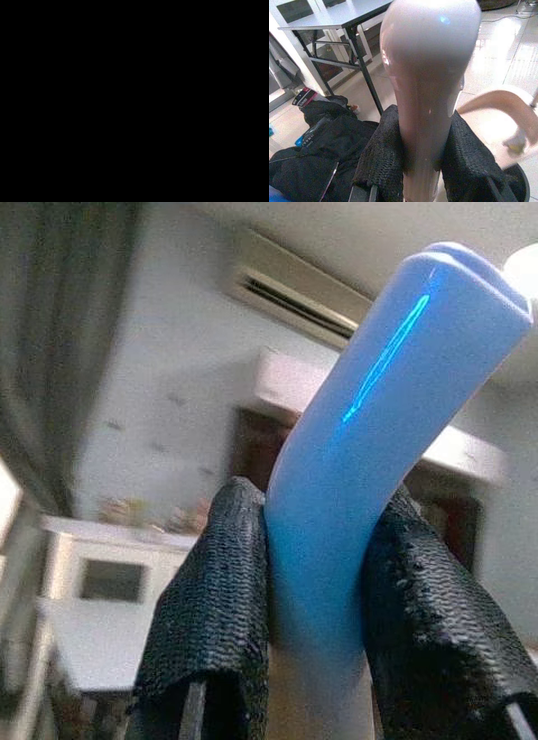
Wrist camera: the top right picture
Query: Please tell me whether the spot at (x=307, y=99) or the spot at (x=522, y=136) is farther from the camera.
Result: spot at (x=307, y=99)
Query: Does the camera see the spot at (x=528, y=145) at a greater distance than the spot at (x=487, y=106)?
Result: No
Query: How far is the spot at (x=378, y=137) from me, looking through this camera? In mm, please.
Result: 68
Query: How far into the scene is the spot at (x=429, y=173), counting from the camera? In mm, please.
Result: 75
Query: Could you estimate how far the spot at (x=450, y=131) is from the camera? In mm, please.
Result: 70
